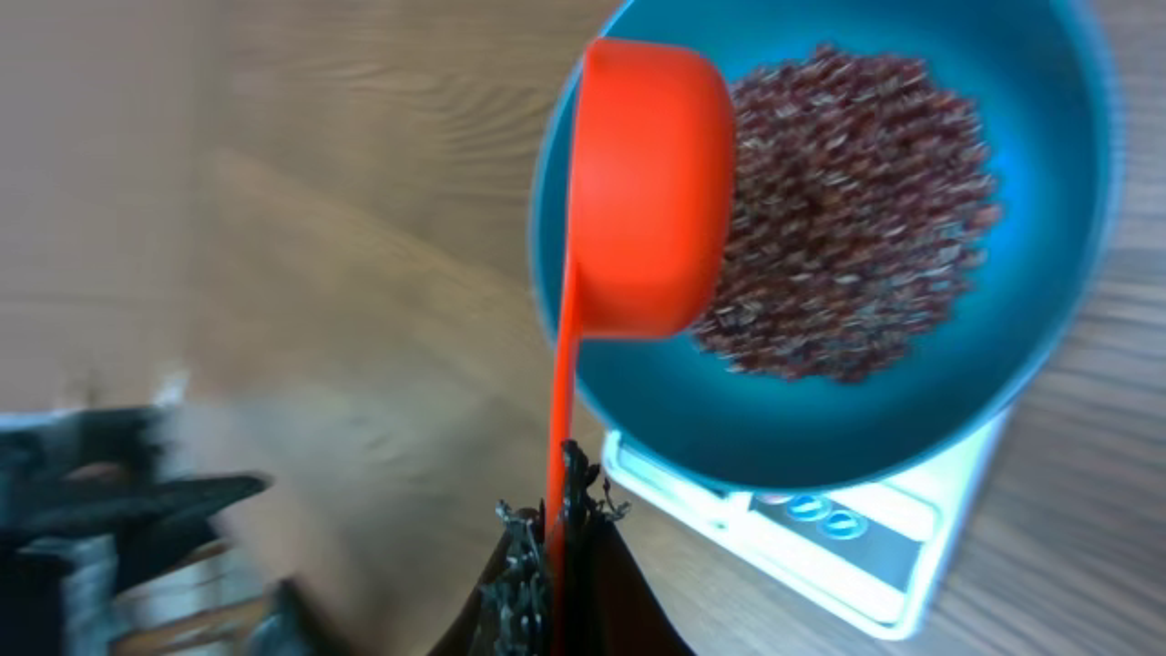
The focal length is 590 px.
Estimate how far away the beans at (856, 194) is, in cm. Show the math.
Real size ~ 11.1 cm
Edges: (828, 377), (879, 55)
Apparent size = sqrt((879 - 828)**2 + (377 - 55)**2) = 326 px
Depth = focal length * real size / apparent size = 590 * 11.1 / 326 = 20.1 cm
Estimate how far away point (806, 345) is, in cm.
21.3
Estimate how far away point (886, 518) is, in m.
0.219
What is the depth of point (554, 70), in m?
0.361
